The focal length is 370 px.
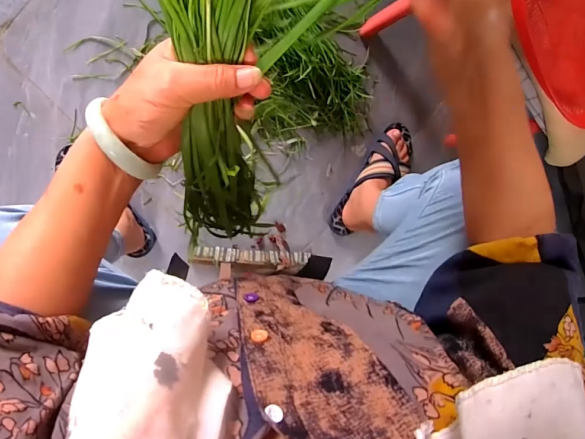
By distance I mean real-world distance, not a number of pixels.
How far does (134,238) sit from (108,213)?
17.34 inches

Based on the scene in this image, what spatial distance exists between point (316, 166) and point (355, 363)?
56.8 centimetres

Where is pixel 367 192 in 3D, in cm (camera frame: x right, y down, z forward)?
(14.9, -5.0, 70.2)

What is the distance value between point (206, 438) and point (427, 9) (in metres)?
0.285

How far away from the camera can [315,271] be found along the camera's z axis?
17.96 inches

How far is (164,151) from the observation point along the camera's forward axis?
258mm

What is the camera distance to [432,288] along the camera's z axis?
1.007 ft

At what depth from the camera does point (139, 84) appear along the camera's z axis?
0.217m

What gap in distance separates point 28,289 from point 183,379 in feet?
0.461

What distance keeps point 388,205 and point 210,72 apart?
0.389 metres

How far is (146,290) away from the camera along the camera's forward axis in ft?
0.630

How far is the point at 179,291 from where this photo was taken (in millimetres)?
198

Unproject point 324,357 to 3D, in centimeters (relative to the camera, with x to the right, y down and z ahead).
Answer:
(2.4, 8.8, 22.3)

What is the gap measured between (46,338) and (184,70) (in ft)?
0.706

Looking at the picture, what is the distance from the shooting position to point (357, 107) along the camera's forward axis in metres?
0.727

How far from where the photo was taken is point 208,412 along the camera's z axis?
0.170 meters

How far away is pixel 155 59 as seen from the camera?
0.736ft

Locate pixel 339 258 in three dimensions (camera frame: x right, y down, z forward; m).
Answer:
(0.108, 0.087, 0.817)
